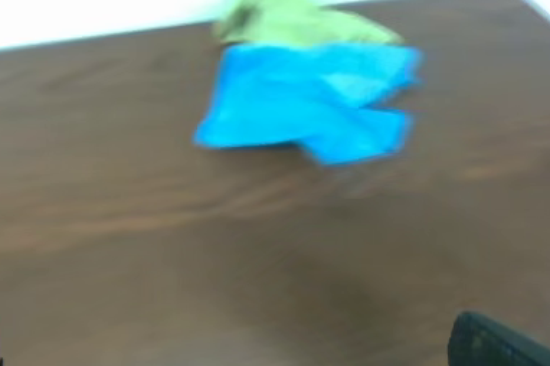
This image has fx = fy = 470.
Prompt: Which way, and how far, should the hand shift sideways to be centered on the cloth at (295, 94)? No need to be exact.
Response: Roughly 8cm right.

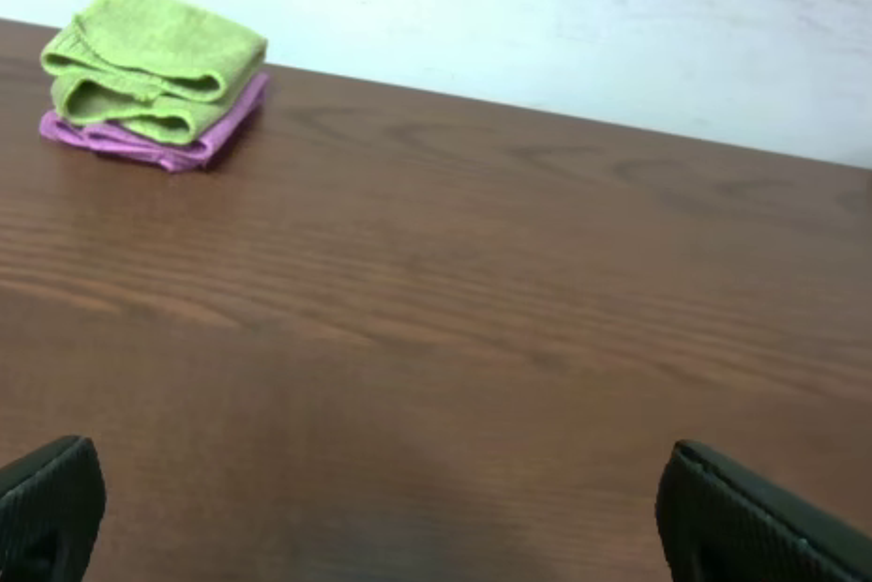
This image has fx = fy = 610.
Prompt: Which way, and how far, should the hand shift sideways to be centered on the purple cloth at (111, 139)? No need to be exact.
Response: Roughly 18cm left.

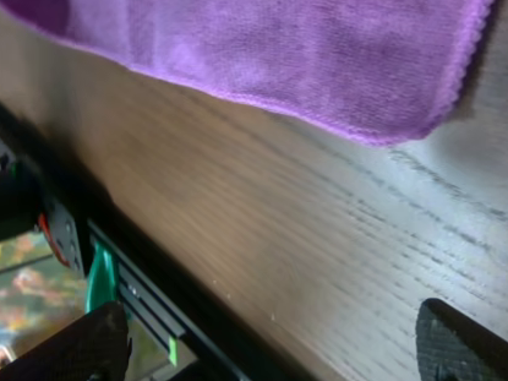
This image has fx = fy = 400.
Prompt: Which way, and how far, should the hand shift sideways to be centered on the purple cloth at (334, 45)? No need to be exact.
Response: Roughly 2cm right.

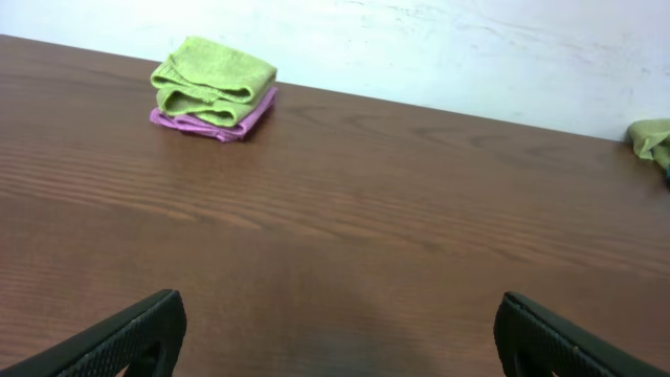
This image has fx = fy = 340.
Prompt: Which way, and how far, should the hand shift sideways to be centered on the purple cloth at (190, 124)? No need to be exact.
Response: Roughly 18cm left.

